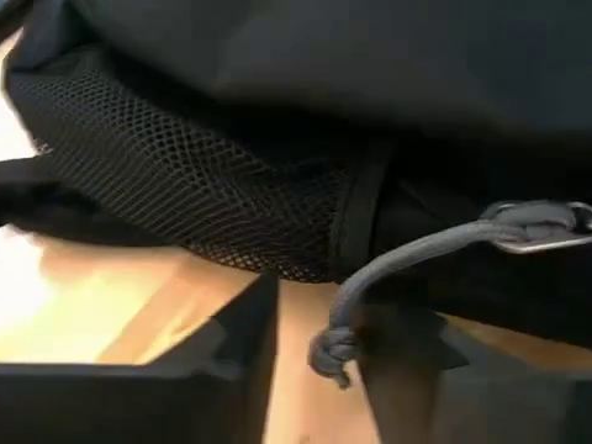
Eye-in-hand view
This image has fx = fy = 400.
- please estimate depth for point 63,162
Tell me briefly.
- It's 13.1 centimeters away.
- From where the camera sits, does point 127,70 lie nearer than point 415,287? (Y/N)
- N
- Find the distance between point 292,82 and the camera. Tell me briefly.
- I'd estimate 10.0 centimeters.
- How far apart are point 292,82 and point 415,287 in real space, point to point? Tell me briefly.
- 5.9 centimeters
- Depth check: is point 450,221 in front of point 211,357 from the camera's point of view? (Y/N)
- N
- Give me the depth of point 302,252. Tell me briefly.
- Maybe 11.0 centimeters.
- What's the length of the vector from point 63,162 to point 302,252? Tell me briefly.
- That's roughly 8.9 centimeters.
